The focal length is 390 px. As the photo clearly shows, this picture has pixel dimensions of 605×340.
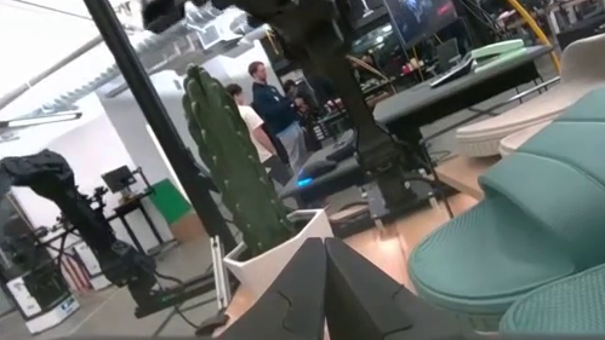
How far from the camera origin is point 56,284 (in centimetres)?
546.0

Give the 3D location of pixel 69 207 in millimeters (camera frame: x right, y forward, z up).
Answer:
(-487, 801, -79)

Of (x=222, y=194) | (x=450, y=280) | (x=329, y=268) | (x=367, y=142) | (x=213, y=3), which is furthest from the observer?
(x=367, y=142)

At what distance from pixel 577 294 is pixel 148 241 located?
728.1 cm

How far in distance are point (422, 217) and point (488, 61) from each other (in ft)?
1.804

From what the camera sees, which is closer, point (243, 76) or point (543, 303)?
point (543, 303)

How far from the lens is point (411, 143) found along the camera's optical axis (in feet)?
3.491

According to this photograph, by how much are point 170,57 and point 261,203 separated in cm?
481.6

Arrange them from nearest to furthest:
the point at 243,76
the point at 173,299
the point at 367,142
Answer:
the point at 367,142 < the point at 173,299 < the point at 243,76

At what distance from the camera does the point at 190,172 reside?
0.805 metres

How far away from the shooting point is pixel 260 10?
327mm

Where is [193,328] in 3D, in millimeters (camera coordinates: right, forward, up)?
(-208, 729, -302)

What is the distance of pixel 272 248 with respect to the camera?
0.486 meters

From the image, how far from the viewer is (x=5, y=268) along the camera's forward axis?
17.222ft

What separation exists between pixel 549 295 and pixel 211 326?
2.124 feet

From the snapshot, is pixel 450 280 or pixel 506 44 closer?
pixel 450 280

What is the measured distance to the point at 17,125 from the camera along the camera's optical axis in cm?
475.9

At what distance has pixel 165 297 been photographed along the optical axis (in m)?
0.906

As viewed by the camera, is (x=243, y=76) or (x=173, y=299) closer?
(x=173, y=299)

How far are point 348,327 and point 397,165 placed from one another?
706 mm

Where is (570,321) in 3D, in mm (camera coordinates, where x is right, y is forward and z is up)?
(85, 125, -48)

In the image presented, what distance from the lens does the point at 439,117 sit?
1027 mm

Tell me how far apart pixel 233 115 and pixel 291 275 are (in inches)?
15.75
